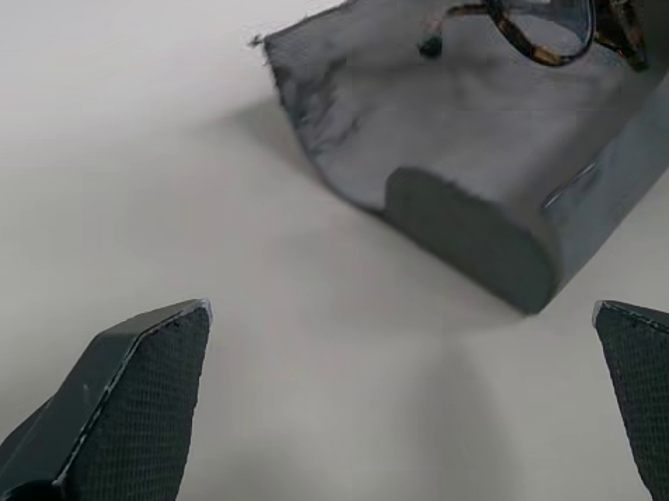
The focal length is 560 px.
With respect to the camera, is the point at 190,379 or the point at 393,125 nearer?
the point at 190,379

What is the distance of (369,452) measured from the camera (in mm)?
124

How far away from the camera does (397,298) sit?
0.509 ft

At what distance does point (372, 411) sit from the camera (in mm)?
132

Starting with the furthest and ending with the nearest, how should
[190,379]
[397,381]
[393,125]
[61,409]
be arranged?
1. [393,125]
2. [397,381]
3. [190,379]
4. [61,409]

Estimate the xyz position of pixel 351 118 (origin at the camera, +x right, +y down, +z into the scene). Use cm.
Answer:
(0.6, -4.6, 19.5)

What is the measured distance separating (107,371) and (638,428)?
0.264ft

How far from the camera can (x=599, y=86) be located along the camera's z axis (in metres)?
0.187

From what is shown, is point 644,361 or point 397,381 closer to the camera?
point 644,361

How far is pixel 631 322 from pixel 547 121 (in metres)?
0.108

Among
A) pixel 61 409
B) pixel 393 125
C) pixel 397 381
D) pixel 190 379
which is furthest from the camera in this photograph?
pixel 393 125

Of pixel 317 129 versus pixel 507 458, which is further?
pixel 317 129

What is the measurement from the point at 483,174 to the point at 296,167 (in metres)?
0.064

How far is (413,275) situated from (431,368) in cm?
3.0

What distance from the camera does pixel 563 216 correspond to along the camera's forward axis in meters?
0.138

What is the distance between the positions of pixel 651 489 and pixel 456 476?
0.151 ft

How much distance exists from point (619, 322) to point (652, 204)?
4.09 inches

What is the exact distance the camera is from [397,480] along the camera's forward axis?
12.0 centimetres

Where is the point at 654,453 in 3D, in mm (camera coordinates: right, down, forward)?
(49, 31, 81)

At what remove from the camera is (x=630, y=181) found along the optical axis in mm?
156

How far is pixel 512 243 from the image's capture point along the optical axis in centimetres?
14.0

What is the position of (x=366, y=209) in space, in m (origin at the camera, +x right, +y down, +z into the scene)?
(0.010, -0.013, 0.176)

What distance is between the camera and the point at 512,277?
0.146 m
